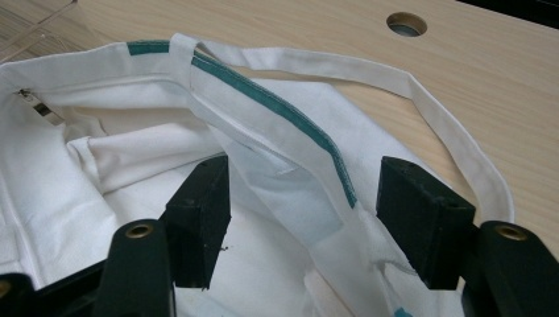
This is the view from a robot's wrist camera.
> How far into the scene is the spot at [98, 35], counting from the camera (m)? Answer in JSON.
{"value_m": 0.342}
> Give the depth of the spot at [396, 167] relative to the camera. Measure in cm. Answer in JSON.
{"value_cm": 9.3}
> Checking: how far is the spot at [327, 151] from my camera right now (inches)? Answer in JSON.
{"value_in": 6.3}
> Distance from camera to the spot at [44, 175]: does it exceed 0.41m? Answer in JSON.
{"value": false}
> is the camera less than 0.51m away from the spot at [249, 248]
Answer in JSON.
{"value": true}
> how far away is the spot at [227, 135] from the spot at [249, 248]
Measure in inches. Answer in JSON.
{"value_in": 3.4}
